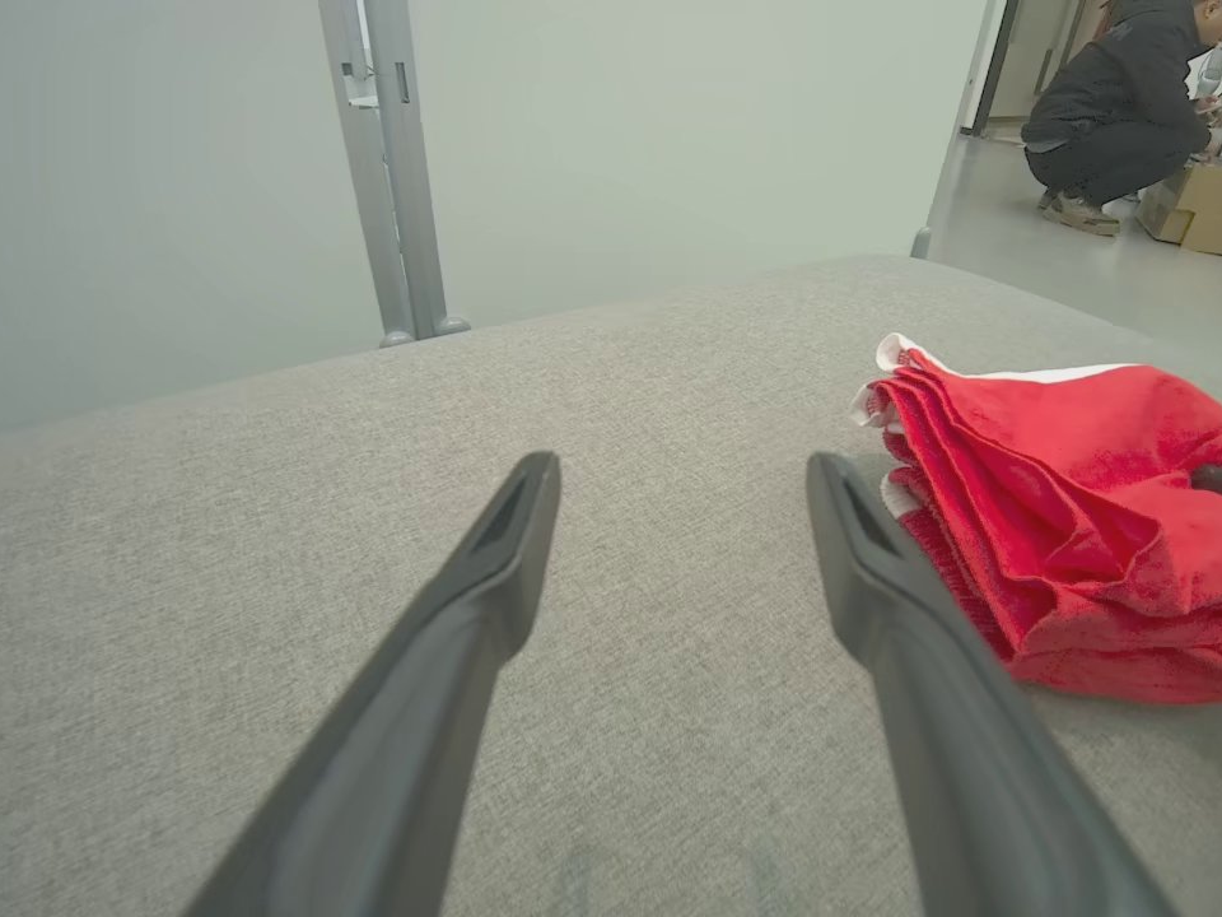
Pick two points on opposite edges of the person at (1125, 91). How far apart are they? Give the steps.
Real size ~ 59.6 cm
Edges: (1075, 56), (1205, 147)
Apparent size = sqrt((1205 - 1075)**2 + (147 - 56)**2) = 159 px
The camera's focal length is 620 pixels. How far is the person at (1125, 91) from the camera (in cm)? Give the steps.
Depth = focal length * real size / apparent size = 620 * 59.6 / 159 = 232.4 cm
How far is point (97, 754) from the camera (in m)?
0.167
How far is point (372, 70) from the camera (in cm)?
57.1
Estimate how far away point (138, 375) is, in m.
0.562
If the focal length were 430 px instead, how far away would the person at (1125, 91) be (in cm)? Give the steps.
Depth = focal length * real size / apparent size = 430 * 59.6 / 159 = 161.2 cm
